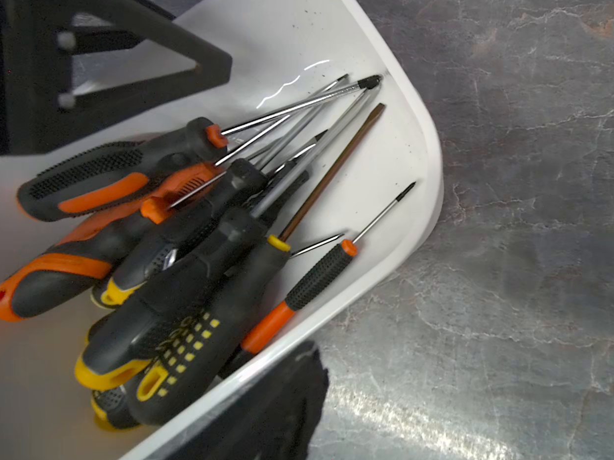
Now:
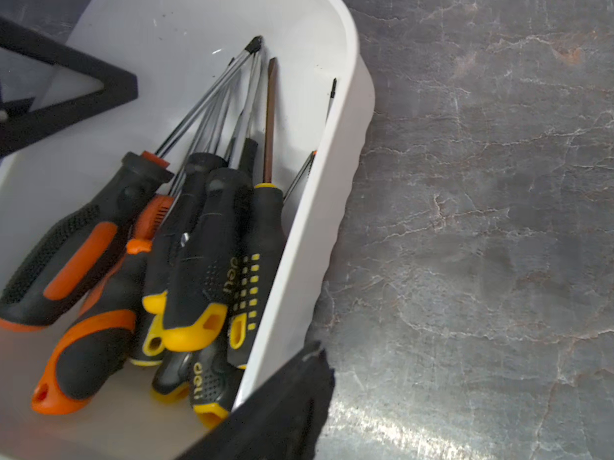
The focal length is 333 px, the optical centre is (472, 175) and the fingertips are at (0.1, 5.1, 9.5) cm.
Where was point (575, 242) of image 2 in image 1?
[609, 235]
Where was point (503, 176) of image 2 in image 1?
[527, 164]
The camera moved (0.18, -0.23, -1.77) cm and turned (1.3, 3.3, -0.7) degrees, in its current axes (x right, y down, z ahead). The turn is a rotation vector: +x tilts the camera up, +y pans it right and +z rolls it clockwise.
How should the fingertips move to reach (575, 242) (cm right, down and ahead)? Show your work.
Match in image 1: (609, 235)
Lens distortion: small
Corrected for the turn = (609, 235) rotated by (-1.3, -3.3, 0.7) degrees = (587, 243)
Shift in x = 587 − 575 = 12 px
Pixels from centre = 587 − 472 = 115 px
Depth = (focal length × move right − pixels from centre × move ahead) ÷ shift = (333 × 0.18 − 115 × (-1.77)) ÷ 12 = (59.94 − (-203.55)) ÷ 12 = 263.49 ÷ 12 = 22.0 cm
Right of the camera ≈ 6.8 cm
Down from the camera ≈ 4.1 cm
Offset = (right, down, depth) − fingertips = (6.8, 4.1, 22.0) − (0.1, 5.1, 9.5) = (6.7, -1.0, 12.5) cm
Between the fingers? no
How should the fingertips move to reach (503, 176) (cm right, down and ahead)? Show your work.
Match in image 1: (527, 164)
Lens distortion: small
Corrected for the turn = (527, 164) rotated by (-1.3, -3.3, 0.7) degrees = (508, 172)
Shift in x = 508 − 503 = 5 px, too small to triangulate
Depth by eye ≈ 22.2 cm
Right of the camera = (x − centre x) × depth ÷ focal length = (503 − 472) × 22.2 ÷ 333 = 2.1 cm
Down from the camera = (y − centre y) × depth ÷ focal length = (176 − 175) × 22.2 ÷ 333 = 0.1 cm
Offset = (right, down, depth) − fingertips = (2.1, 0.1, 22.2) − (0.1, 5.1, 9.5) = (2.0, -5.0, 12.7) cm
Between the fingers? no
